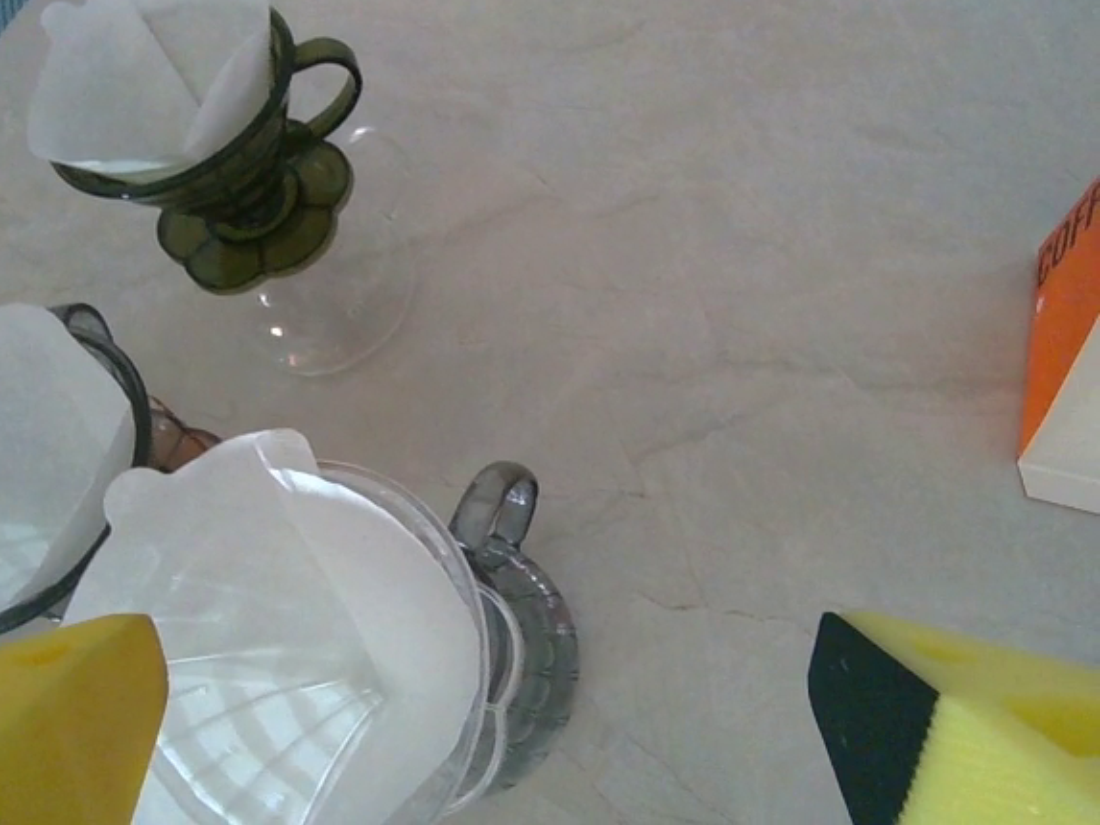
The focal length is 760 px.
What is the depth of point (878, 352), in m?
0.365
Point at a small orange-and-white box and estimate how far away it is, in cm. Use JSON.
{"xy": [1058, 447], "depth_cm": 30.9}
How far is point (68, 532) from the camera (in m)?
0.214
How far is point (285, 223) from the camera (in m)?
0.346
